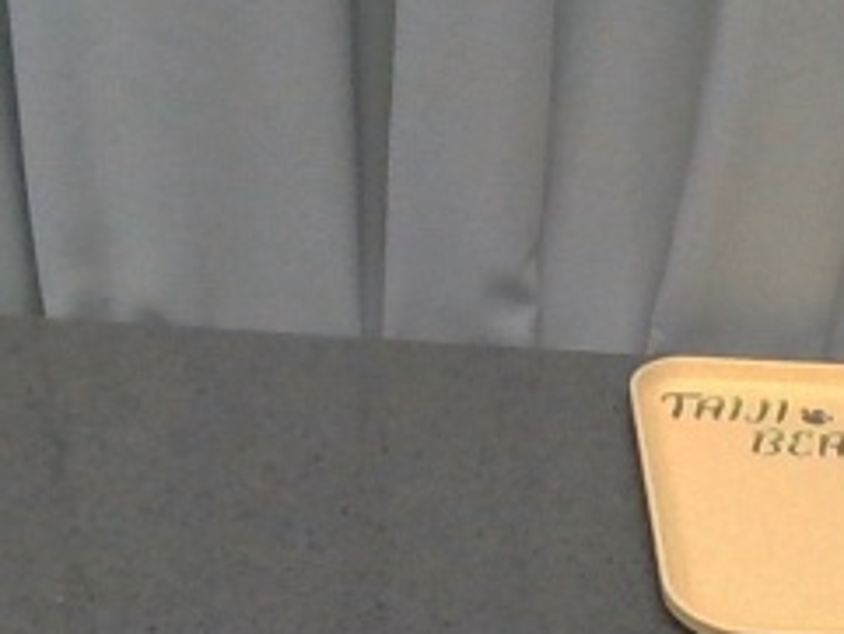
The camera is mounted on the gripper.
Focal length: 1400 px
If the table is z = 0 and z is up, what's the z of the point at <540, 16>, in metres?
0.180 m

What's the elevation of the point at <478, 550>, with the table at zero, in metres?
0.000 m

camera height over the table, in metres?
0.338 m

